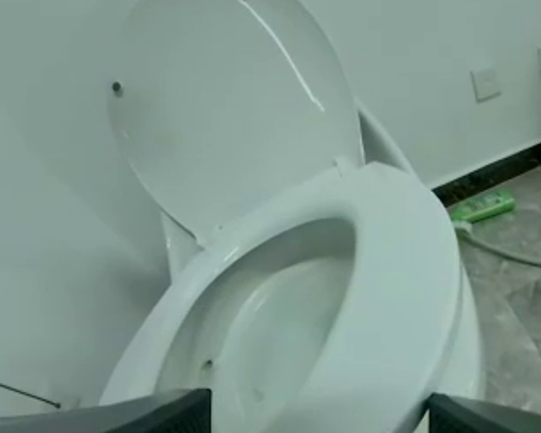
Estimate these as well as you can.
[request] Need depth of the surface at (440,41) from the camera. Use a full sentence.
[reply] Relative to the camera, the surface at (440,41) sits at a depth of 55.7 centimetres.
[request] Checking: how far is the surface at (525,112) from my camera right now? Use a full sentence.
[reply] In this image, the depth of the surface at (525,112) is roughly 59.4 centimetres.
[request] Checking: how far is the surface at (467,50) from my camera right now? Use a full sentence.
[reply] Looking through the camera, the surface at (467,50) is about 55.3 centimetres away.
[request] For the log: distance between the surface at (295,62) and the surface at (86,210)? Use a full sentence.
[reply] In the real scene, the surface at (295,62) and the surface at (86,210) are separated by 89.4 centimetres, point to point.
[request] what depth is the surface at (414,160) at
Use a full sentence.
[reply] The camera is separated from the surface at (414,160) by 72.8 centimetres.
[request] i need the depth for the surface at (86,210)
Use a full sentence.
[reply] The distance between the camera and the surface at (86,210) comes out to 90.5 centimetres.
